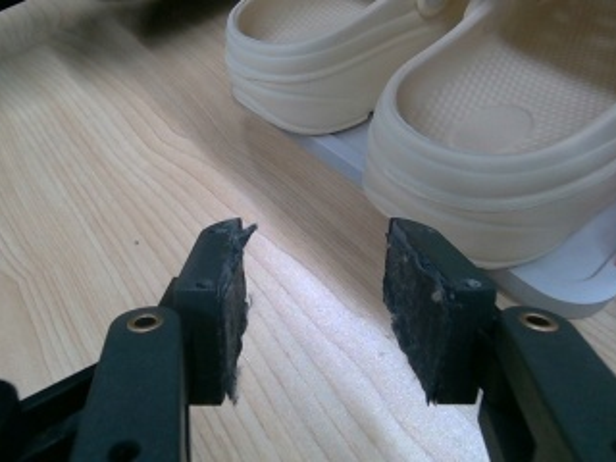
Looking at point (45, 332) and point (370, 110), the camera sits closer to point (45, 332).
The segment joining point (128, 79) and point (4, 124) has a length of 3.6 in.
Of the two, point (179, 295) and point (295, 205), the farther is point (295, 205).
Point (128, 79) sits 11.7 in from the camera.
